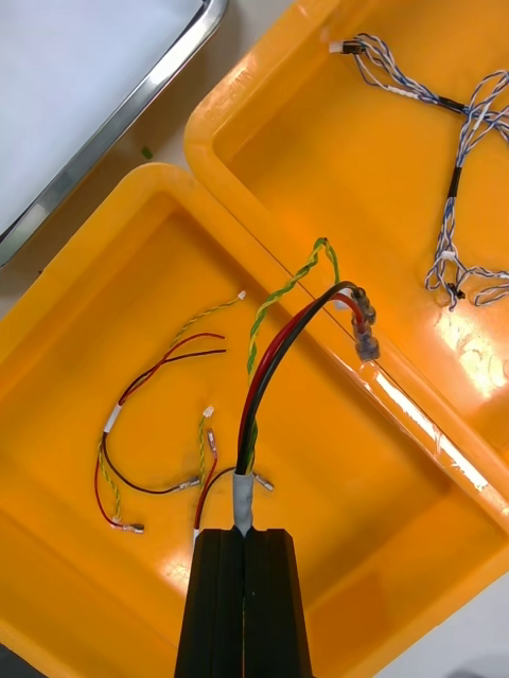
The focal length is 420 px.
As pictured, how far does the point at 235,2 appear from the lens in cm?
26.0

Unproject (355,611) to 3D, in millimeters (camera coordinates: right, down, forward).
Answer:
(85, 212, 320)

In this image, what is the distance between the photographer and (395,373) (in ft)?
0.801

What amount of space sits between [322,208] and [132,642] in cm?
36.7

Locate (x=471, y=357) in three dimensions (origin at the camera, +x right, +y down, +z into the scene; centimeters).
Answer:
(16.9, 1.4, 31.0)

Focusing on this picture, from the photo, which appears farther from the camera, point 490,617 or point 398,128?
point 490,617

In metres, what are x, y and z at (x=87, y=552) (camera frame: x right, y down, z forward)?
(-0.128, 0.173, 0.336)

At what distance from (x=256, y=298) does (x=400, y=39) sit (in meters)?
0.188

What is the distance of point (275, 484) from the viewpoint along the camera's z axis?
328 mm

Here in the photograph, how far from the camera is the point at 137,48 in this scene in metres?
0.261

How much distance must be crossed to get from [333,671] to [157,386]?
0.798ft

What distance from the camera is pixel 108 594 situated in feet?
1.128

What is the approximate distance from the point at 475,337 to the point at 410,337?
0.049 meters

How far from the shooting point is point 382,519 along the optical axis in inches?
13.28

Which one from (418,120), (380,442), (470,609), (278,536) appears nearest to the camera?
(278,536)

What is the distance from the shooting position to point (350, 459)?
32.5 cm

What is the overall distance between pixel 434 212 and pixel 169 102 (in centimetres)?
19.3

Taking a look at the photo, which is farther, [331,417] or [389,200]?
[331,417]

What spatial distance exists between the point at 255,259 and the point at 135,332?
0.117 meters

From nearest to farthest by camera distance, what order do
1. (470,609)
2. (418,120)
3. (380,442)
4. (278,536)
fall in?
(278,536), (418,120), (380,442), (470,609)

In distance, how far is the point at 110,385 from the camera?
1.008 ft

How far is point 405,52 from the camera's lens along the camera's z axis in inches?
10.41

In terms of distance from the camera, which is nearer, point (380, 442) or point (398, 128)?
point (398, 128)
